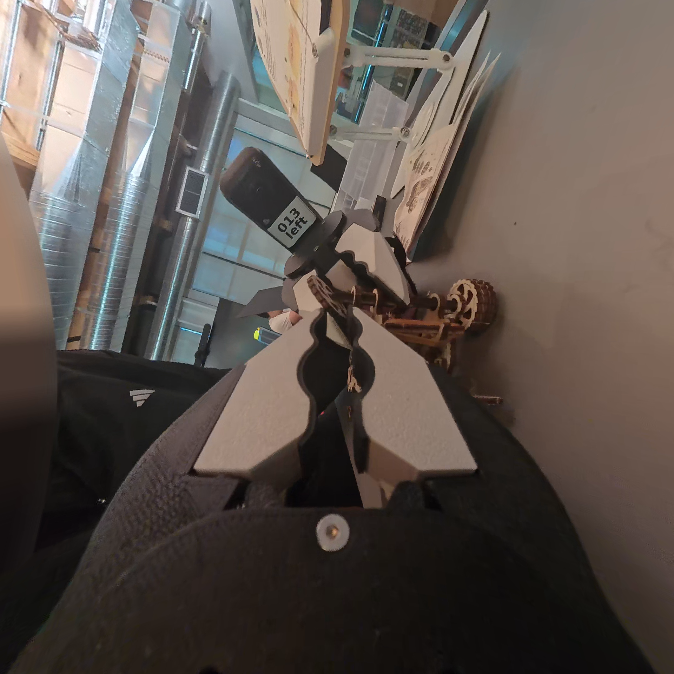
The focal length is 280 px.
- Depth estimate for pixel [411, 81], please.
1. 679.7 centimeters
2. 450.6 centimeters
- 2.
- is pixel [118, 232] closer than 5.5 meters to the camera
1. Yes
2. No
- 1.
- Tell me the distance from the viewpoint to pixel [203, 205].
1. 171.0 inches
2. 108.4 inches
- 1.
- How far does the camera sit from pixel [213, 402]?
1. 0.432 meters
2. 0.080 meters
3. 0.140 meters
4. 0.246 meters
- 2.
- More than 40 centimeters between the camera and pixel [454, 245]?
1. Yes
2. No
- 2.
